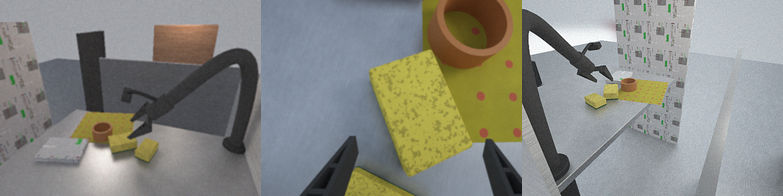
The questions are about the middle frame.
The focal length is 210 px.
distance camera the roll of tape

In this image, the depth of the roll of tape is roughly 10.9 inches.

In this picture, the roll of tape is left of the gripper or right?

To center on the roll of tape, the arm must translate right.

